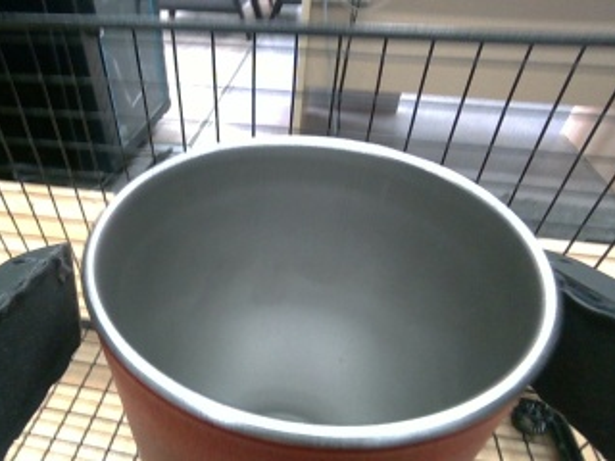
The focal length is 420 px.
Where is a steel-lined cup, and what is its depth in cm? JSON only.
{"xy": [321, 289], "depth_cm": 13.0}
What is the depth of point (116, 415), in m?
0.198
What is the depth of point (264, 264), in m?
0.129
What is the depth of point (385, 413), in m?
0.114
